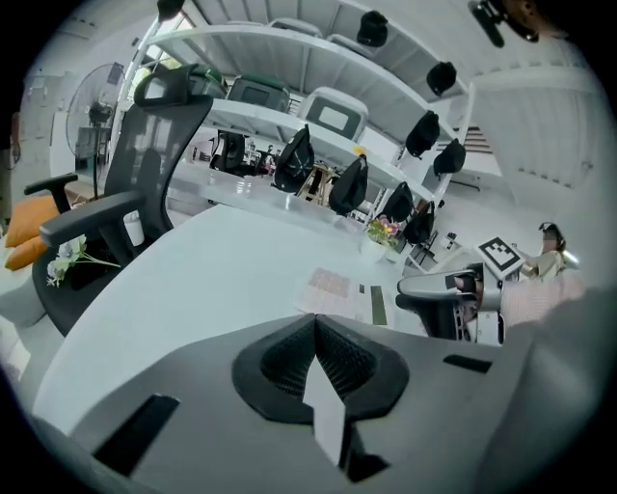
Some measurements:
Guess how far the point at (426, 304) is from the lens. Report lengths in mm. About 166 millimeters.
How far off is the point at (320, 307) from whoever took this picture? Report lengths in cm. 22.1 centimeters, roughly.
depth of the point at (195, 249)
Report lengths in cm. Close to 21.8 centimeters.
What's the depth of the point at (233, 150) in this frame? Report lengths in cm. The camera is 114.2 centimeters from the point at (233, 150).
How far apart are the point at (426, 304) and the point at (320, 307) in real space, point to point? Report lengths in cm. Roughly 15.9 centimeters in a straight line.
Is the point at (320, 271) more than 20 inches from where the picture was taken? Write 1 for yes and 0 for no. 0
